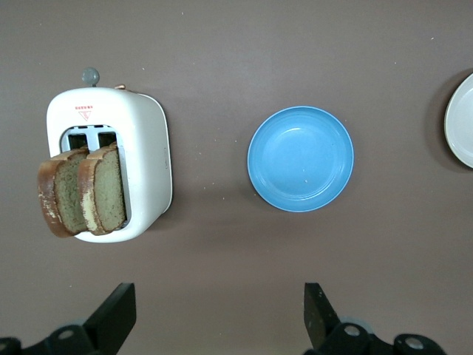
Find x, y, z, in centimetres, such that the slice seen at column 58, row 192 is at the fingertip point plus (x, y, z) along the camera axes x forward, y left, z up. [17.1, 20.3, 4.8]
